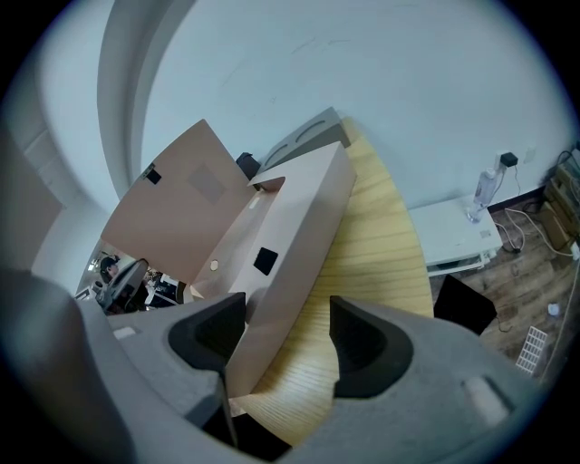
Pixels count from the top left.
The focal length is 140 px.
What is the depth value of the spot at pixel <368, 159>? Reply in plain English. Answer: The spot at pixel <368, 159> is at a depth of 179 millimeters.
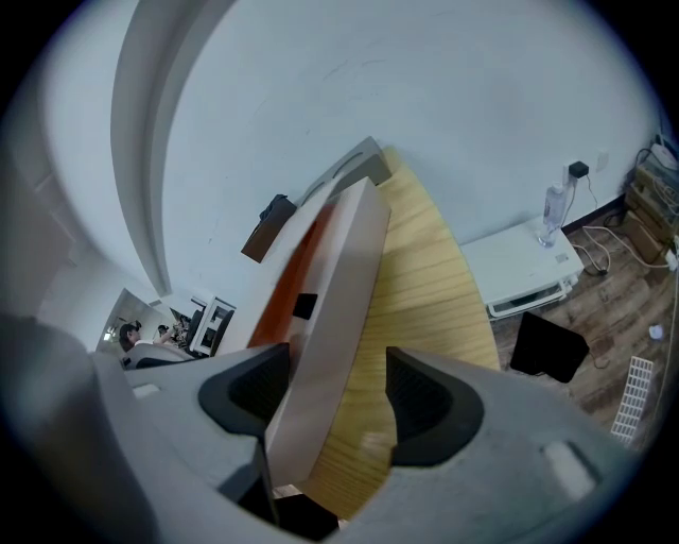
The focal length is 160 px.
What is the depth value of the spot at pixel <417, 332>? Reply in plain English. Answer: The spot at pixel <417, 332> is at a depth of 110 millimeters.
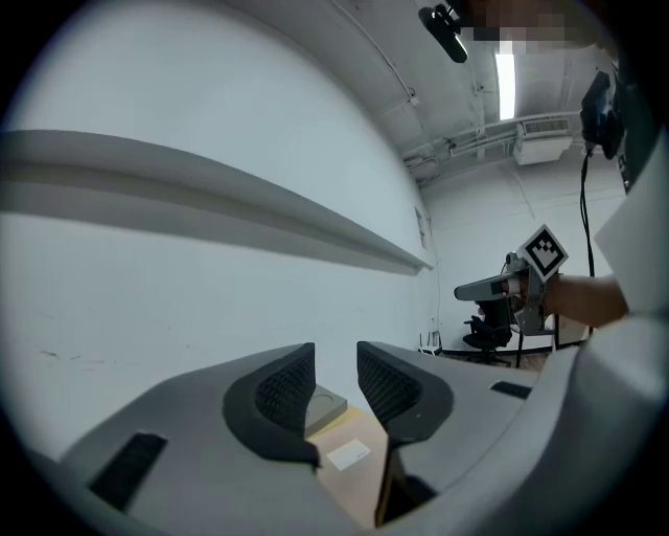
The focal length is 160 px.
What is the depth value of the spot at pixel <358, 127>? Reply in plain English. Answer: The spot at pixel <358, 127> is at a depth of 933 millimeters.
